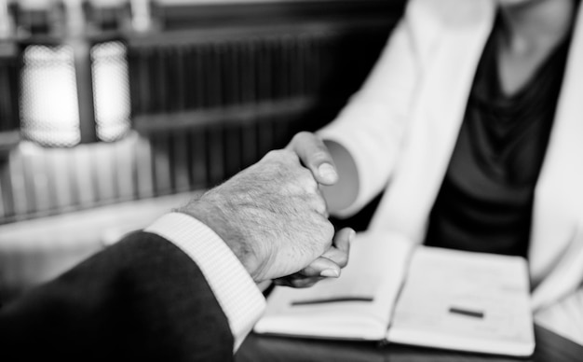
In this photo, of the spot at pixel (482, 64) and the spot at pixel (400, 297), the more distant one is the spot at pixel (482, 64).
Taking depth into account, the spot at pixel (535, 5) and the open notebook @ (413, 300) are fifty-four centimetres apart.
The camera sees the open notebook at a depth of one hundred eleven centimetres.
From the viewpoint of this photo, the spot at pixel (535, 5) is one hundred forty-four centimetres away.
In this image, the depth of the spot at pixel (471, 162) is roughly one hundred fifty-one centimetres.
